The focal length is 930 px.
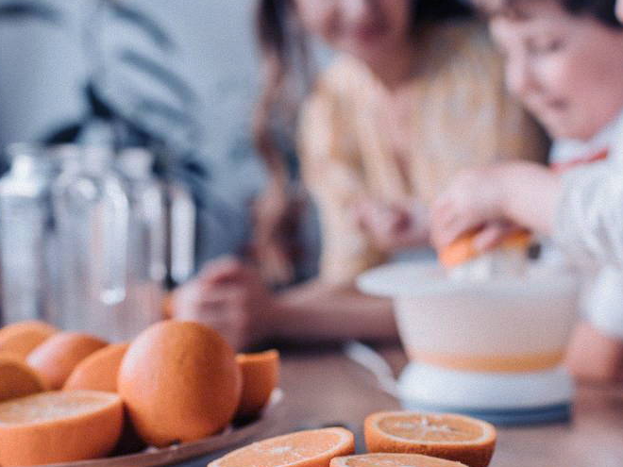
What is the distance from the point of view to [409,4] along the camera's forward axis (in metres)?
2.04

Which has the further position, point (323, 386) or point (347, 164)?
point (347, 164)

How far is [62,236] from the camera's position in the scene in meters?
1.36

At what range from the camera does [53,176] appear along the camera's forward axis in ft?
4.67

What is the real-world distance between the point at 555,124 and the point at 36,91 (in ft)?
7.92

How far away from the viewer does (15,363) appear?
68cm

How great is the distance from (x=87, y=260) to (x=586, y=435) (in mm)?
753

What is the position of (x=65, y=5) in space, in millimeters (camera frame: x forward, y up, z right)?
(3482, 830, -892)

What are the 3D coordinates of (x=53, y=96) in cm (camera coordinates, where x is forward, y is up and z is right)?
(349, 50, -94)

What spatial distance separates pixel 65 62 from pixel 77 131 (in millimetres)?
784

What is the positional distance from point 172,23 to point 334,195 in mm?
1636

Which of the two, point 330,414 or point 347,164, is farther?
point 347,164

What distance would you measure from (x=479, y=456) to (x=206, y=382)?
20 centimetres

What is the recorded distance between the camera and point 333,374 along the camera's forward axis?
50.0 inches

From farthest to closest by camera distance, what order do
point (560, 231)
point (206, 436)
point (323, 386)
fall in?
point (323, 386) > point (560, 231) > point (206, 436)

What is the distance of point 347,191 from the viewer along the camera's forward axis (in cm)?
219

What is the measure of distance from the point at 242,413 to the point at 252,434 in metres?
0.06

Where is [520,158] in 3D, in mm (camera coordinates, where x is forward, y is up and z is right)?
(2012, 166, 459)

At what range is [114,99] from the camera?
3.60m

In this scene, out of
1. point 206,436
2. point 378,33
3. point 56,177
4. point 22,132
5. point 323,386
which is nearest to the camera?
point 206,436

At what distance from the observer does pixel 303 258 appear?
3.37 m

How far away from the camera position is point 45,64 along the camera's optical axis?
3492mm

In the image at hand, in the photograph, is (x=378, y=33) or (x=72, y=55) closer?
(x=378, y=33)
